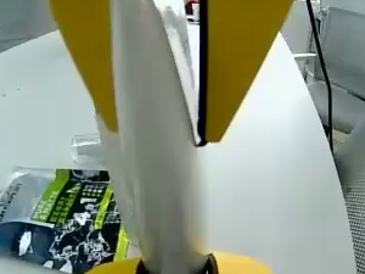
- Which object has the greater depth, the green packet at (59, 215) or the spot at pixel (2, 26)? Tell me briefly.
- The spot at pixel (2, 26) is farther.
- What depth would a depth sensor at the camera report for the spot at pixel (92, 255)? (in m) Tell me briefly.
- It's roughly 0.18 meters from the lens.
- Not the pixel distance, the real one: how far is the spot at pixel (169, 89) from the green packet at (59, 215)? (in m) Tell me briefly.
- It comes to 0.21 meters.
